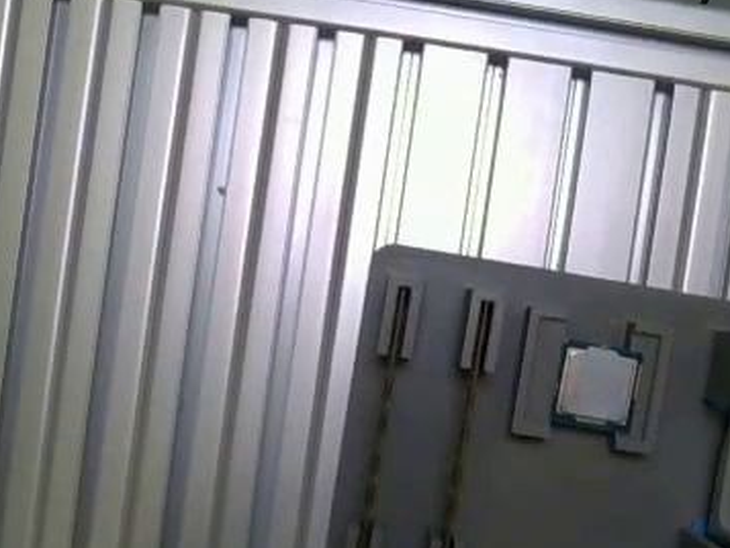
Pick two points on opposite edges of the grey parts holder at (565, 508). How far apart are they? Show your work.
Physical span ~ 16.8 cm
Opposite edges: (341, 455), (702, 515)
Span in the image = sqrt((702 - 341)**2 + (515 - 455)**2) = 366 px
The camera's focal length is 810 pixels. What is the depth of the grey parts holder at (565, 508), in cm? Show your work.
Distance from the camera = focal length * physical span / span in the image = 810 * 16.8 / 366 = 37.2 cm
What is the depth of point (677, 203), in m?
0.374
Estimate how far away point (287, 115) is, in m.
0.365
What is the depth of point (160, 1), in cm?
36.2
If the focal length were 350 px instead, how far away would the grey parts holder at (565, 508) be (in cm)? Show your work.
Distance from the camera = focal length * physical span / span in the image = 350 * 16.8 / 366 = 16.1 cm
